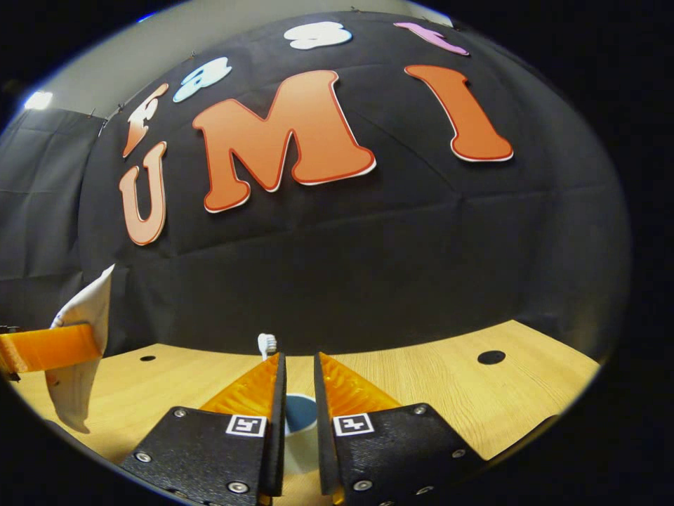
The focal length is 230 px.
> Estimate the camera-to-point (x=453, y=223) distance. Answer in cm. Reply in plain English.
Looks like 36.2cm.
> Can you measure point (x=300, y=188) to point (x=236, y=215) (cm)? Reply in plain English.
Around 14.8cm.
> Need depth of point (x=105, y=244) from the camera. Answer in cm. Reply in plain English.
Depth: 50.5cm.
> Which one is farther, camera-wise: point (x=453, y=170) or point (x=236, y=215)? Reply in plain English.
It would be point (x=236, y=215).
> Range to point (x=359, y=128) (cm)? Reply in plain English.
Approximately 35.2cm.
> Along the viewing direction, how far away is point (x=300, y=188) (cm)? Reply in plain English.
It's 39.0cm away.
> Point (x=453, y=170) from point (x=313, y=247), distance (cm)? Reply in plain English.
30.6cm
